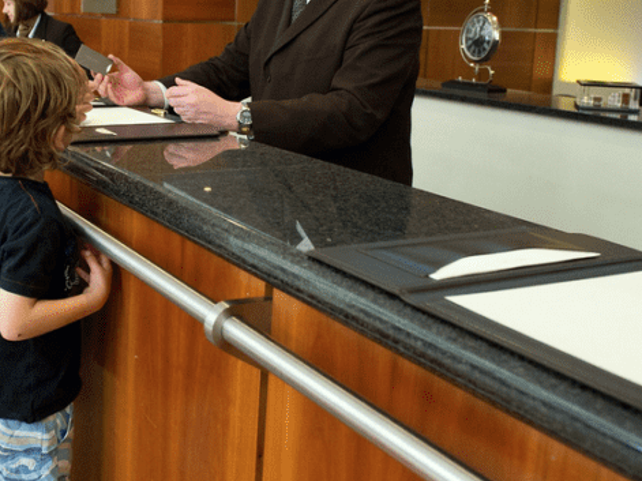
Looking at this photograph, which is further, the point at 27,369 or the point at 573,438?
the point at 27,369

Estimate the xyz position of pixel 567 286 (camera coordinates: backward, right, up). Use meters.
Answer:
(-1.07, 0.26, -0.05)

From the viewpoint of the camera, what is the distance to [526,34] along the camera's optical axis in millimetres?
9865

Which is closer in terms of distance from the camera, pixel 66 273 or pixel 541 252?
pixel 541 252

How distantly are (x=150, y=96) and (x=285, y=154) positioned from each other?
2.84 feet

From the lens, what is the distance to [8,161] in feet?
4.97

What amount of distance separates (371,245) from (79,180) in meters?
0.81

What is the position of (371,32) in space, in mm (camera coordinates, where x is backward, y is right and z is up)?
(-2382, 120, 509)

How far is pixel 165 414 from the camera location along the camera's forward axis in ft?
5.07

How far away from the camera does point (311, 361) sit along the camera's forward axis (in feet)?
3.80

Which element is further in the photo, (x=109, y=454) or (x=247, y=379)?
(x=109, y=454)

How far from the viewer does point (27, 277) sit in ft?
4.89

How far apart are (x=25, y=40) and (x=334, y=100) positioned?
0.84 m

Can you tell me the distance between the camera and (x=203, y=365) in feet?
4.65

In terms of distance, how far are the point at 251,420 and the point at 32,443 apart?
53cm

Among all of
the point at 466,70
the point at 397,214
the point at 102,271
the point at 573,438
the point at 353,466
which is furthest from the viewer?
the point at 466,70

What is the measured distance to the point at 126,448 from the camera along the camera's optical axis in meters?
1.71

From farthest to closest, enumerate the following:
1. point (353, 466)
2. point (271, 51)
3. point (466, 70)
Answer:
1. point (466, 70)
2. point (271, 51)
3. point (353, 466)

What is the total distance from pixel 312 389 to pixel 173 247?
57 cm

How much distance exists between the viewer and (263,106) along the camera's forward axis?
217 cm

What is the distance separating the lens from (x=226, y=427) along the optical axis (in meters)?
1.36

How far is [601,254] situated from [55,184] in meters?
1.18

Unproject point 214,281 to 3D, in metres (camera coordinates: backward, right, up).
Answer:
(-1.38, -0.15, -0.06)
